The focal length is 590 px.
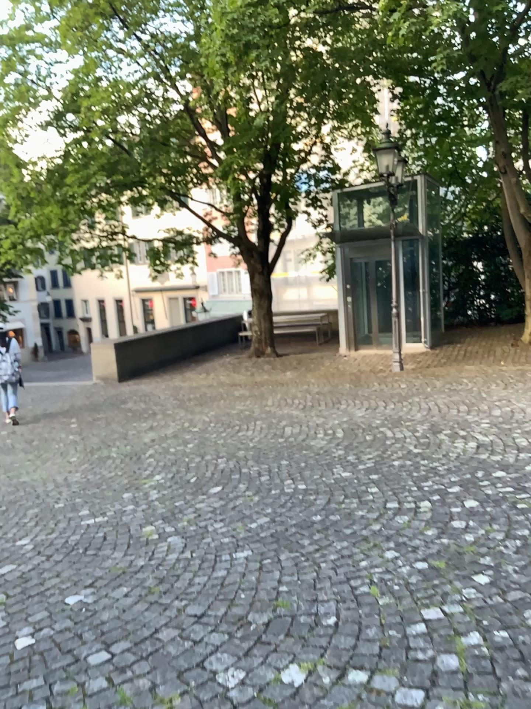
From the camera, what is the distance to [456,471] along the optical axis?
160 inches

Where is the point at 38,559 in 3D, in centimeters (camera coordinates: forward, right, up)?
(348, -132, -125)

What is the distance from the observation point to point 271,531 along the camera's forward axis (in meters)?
3.43

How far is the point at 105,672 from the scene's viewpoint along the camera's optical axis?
2242 millimetres

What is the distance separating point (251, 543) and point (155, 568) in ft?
1.77

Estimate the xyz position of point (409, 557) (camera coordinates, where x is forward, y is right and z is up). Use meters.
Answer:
(2.87, 0.70, -1.01)

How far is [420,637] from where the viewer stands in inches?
87.1

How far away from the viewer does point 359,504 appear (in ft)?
12.1

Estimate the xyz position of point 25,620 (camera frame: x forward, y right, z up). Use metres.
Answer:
(2.74, -1.11, -1.27)

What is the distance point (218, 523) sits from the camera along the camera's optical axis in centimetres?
369

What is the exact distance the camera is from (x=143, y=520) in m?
3.92

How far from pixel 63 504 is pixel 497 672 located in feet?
11.2

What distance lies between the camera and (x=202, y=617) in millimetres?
2561

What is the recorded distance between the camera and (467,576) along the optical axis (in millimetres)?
2617

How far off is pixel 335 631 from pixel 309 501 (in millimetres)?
1540
